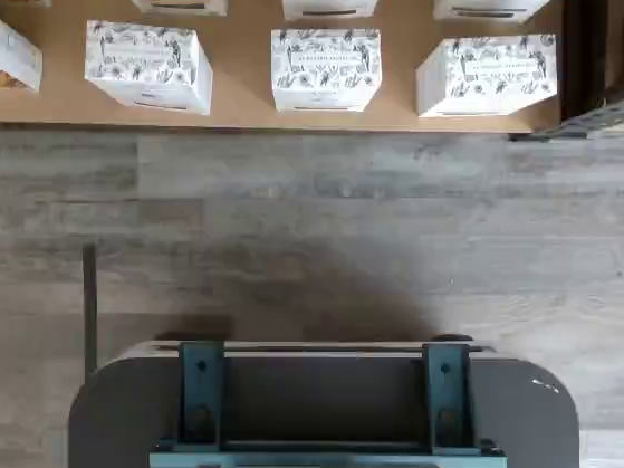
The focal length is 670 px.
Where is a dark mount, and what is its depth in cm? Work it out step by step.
Location: (323, 407)
Opposite edges: (72, 404), (574, 404)
Apparent size = 574 - 72 = 502 px
Real size ≈ 49.5 cm
Distance from the camera = focal length · real size / apparent size = 670 · 49.5 / 502 = 66.1 cm
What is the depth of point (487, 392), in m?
0.662
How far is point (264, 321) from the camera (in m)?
0.991
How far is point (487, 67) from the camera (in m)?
0.767
